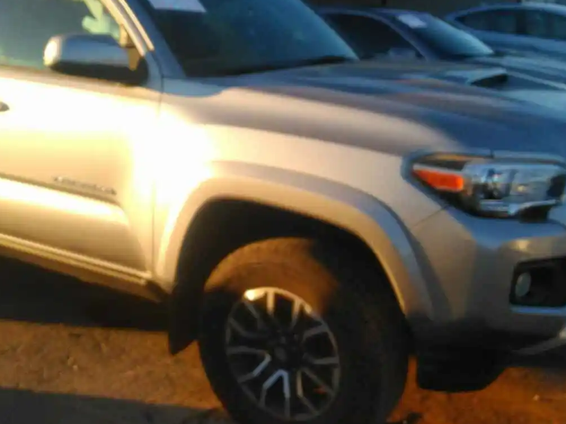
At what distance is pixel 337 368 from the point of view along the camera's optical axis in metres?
2.92

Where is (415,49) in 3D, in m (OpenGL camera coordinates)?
(1.28, 1.58, -8.11)

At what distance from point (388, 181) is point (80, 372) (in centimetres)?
184

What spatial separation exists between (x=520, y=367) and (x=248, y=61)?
193cm

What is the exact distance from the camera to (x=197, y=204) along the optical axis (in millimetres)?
3059

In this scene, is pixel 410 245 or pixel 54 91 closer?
pixel 410 245

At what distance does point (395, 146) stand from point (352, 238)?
1.27 feet

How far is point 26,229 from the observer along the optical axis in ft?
12.0

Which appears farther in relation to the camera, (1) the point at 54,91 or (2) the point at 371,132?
(1) the point at 54,91

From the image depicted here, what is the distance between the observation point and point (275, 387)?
3112mm

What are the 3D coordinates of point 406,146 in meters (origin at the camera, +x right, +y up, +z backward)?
(0.40, 0.22, -2.74)

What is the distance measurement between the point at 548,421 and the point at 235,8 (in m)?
2.28

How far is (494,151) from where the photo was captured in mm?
2718

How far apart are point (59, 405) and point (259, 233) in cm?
115

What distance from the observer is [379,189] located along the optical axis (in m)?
2.73

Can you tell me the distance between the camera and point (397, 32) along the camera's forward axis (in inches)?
324

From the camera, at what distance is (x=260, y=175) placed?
2903 mm

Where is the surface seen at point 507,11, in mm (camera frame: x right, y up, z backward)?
(3301, 2969, -12459)

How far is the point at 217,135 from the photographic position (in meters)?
3.02

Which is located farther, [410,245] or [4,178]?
[4,178]

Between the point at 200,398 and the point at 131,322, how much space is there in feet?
3.09
